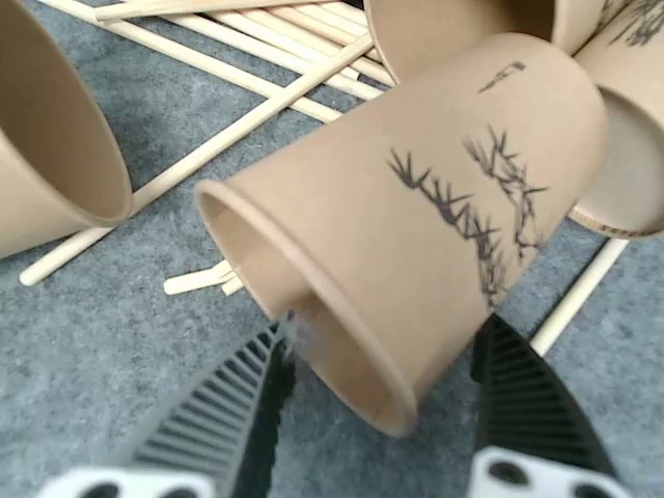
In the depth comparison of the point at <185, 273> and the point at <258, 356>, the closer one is the point at <258, 356>.
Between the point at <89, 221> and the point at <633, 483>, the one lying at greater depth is the point at <633, 483>.
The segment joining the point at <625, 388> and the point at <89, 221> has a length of 6.8 in.
